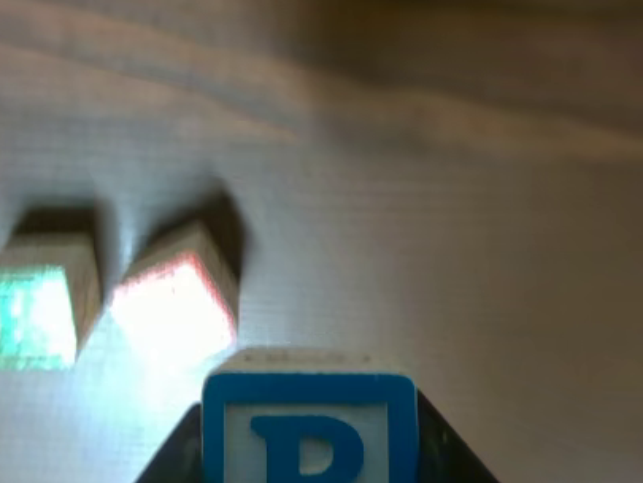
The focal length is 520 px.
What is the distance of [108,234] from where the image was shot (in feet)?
0.576

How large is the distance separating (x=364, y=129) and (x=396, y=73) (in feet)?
0.067

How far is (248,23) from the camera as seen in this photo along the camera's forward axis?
161 millimetres

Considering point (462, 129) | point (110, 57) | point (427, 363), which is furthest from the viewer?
point (427, 363)

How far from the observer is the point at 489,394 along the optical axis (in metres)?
0.220

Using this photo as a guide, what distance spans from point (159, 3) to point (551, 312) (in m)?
0.182

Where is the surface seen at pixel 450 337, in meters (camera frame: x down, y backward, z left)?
(0.038, -0.208, -0.051)

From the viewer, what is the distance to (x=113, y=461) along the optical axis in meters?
0.206

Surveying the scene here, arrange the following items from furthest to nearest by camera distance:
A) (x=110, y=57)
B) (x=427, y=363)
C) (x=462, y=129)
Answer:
(x=427, y=363) > (x=462, y=129) > (x=110, y=57)

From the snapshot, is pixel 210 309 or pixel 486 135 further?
pixel 486 135

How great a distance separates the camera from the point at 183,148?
0.558ft

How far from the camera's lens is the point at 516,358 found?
21.6 cm

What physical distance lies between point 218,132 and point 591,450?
21.5 cm

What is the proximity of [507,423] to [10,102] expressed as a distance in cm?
22.8

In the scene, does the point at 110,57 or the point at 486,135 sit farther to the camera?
the point at 486,135

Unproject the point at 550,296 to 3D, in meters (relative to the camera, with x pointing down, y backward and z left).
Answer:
(0.022, -0.208, -0.090)

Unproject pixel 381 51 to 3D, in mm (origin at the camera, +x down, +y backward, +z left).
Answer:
(-62, -169, -19)

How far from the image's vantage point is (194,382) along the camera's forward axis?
0.199 meters

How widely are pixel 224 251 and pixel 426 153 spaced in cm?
7.9

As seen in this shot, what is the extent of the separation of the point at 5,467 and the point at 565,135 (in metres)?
0.252

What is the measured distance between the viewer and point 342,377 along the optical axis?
0.076 m

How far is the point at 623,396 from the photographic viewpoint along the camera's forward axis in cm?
23.0

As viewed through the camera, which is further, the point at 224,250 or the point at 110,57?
the point at 224,250
